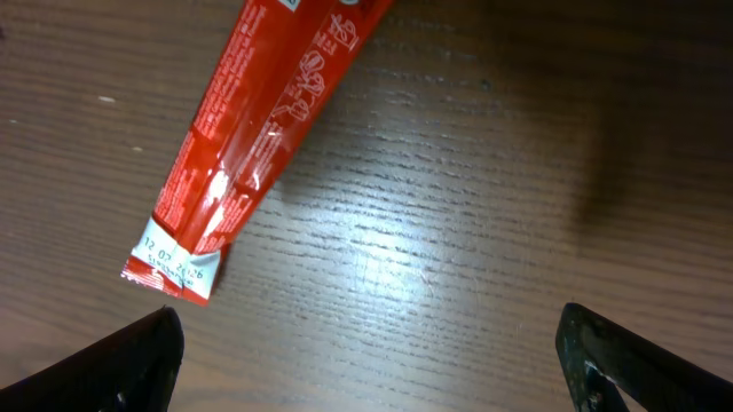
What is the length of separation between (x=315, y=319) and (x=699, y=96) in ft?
0.445

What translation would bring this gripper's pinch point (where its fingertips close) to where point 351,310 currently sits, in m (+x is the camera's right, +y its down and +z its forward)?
(-0.004, 0.005, 0.046)

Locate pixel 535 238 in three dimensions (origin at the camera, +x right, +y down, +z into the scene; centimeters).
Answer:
(5.3, 1.0, 11.3)

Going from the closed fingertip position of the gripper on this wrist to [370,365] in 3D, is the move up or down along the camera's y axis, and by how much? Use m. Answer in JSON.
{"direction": "down", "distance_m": 0.031}

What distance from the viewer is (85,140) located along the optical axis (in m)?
0.131

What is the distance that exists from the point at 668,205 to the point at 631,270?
0.022 metres

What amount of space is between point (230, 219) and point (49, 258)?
0.108 m

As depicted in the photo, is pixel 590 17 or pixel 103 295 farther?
pixel 103 295

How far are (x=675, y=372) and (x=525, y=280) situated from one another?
0.058 meters

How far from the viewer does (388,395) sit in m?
0.158

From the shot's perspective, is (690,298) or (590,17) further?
(690,298)

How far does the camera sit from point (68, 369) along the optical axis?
0.064 metres

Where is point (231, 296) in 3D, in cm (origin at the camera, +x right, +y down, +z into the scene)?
(-5.3, 3.8, 15.1)

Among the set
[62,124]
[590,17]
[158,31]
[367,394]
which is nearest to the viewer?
[590,17]

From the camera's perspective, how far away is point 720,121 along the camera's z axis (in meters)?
0.090

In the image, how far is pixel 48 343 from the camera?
0.638ft

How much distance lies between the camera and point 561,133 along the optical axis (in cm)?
9.8

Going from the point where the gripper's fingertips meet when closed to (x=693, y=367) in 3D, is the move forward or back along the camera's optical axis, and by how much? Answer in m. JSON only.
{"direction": "back", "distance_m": 0.032}

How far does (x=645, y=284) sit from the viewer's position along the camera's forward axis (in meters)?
0.112

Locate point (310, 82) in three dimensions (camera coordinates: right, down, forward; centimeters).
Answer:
(-1.4, -3.2, 9.7)

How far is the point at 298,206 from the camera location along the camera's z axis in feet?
0.411

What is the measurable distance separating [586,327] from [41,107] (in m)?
0.180

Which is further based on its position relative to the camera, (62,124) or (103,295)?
(103,295)

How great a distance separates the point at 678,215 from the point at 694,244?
0.036 ft

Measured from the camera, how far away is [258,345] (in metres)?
0.161

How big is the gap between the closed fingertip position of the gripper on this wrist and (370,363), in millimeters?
64

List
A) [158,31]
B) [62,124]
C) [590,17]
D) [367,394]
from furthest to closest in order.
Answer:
[367,394], [62,124], [158,31], [590,17]
